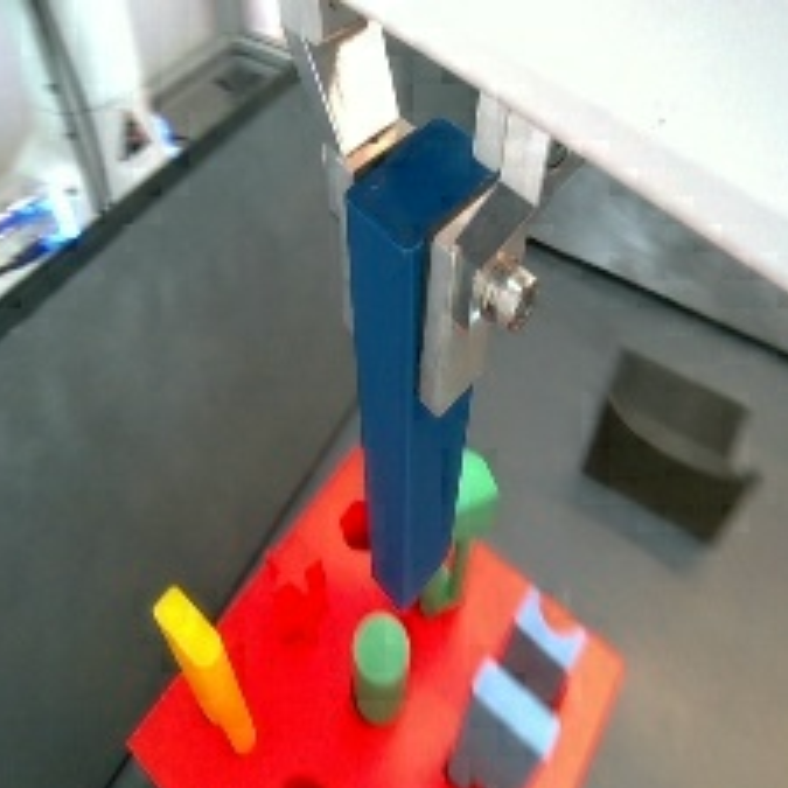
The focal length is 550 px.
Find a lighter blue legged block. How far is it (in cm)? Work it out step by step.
Location: (509, 733)
Opposite edges: (462, 723), (536, 770)
Apparent size = √((536 - 462)² + (770 - 723)²) = 88 px
Actual size ≈ 4.0 cm
Depth = focal length × actual size / apparent size = 550 × 4.0 / 88 = 25.0 cm
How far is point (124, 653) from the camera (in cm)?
38.4
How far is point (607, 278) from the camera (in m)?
0.645
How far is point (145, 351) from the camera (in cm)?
40.7
